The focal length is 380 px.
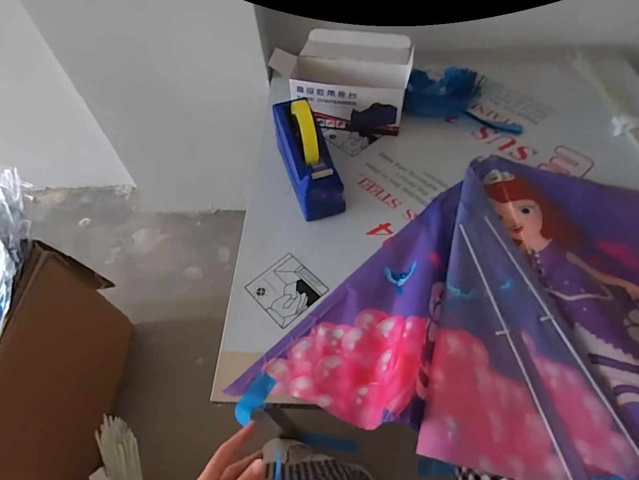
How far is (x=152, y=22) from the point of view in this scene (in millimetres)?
1042

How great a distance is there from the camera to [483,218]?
603 millimetres

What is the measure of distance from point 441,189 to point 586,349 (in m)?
0.319

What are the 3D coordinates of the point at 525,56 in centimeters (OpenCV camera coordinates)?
(53.8, -48.0, 100.0)

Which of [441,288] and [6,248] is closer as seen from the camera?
[441,288]

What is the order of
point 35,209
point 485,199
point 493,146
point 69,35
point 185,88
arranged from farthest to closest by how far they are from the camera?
point 35,209
point 185,88
point 69,35
point 493,146
point 485,199

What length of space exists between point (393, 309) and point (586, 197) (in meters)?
0.386

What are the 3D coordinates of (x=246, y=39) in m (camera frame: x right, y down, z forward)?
(-0.225, -0.622, 1.184)

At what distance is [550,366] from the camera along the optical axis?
0.478 metres

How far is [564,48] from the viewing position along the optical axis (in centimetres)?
91.9

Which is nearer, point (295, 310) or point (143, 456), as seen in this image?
point (295, 310)

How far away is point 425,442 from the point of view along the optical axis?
43.1cm

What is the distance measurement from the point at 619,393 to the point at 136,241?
1.221 meters

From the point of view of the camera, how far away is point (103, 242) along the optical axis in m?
1.222

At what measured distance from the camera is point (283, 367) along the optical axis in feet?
1.651

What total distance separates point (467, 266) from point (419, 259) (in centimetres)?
7.0

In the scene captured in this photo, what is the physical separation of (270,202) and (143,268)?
665mm

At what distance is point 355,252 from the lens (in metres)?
0.606

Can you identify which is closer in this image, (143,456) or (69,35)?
(143,456)

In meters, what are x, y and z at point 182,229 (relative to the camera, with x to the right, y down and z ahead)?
(-0.440, -0.033, 1.229)

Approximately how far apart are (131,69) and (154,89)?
0.077 m

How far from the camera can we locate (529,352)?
487 mm

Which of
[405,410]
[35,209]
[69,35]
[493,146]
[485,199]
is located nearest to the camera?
[405,410]
